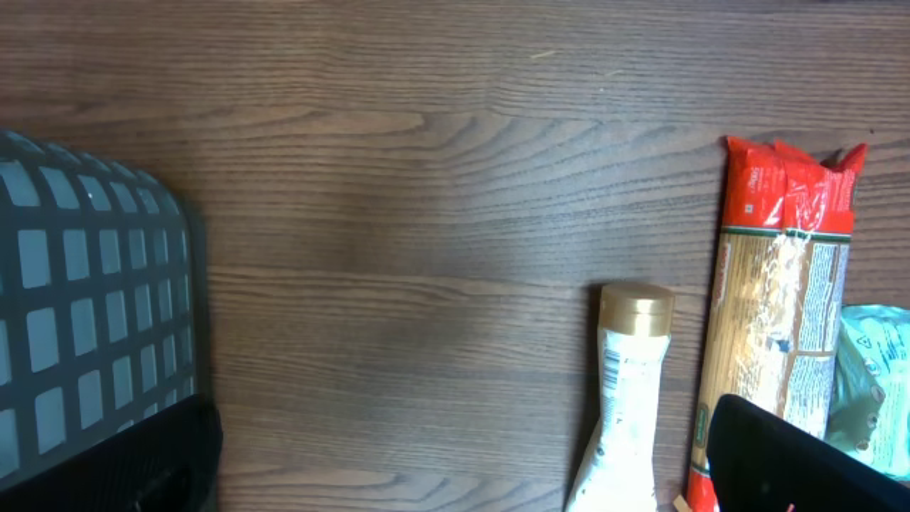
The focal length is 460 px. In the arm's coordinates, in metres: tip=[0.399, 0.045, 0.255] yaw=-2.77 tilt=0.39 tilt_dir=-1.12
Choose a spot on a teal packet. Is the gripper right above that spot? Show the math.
Teal packet: at (870, 407)
Spot straight below the gripper: (467, 279)
Offset right in the image: about 0.287 m
Offset up in the image: about -0.083 m
Image right, in the arm's axes = (cos(yaw), sin(yaw)) = (cos(-2.77), sin(-2.77)) = (-0.932, -0.363)
Image up, in the arm's axes = (-sin(yaw), cos(yaw)) = (0.363, -0.932)
Move = offset right * image right + offset up * image up = 0.287 * (-0.932, -0.363) + (-0.083) * (0.363, -0.932) = (-0.298, -0.027) m
Goal = tip + move = (0.399, 0.045) + (-0.298, -0.027) = (0.101, 0.018) m
Distance to move = sqrt((-0.298)^2 + (-0.027)^2) = 0.299 m
Lined up (within 0.02 m)? 0.299 >= 0.02, so no
